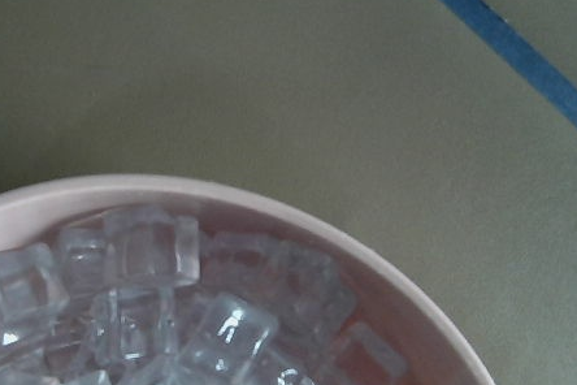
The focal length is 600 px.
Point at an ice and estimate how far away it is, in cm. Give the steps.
Pixel: (153, 245)
Opposite edges: (108, 246), (198, 246)
Size in the image = 198 - 108 = 90 px
True size ≈ 2.7 cm
Depth = focal length × true size / size in the image = 600 × 2.7 / 90 = 18.0 cm
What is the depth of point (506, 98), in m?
0.230
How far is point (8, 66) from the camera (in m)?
0.238
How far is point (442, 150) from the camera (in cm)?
23.3
